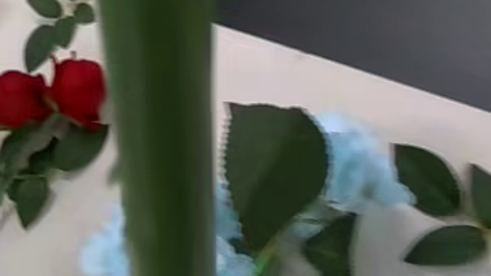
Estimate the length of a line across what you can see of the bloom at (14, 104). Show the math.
Actual size ≈ 6.2 cm
Opposite edges: (9, 128), (21, 72)
Size in pixels = √((21 − 9)² + (128 − 72)²) = 57 px
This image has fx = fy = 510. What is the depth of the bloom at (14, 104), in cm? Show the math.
Depth = focal length × actual size ÷ size in pixels = 510 × 6.2 ÷ 57 = 55.5 cm
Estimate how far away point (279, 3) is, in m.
1.563
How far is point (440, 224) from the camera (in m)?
0.385
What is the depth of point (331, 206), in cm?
36.8
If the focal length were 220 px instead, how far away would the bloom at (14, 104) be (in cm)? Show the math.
Depth = focal length × actual size ÷ size in pixels = 220 × 6.2 ÷ 57 = 23.9 cm
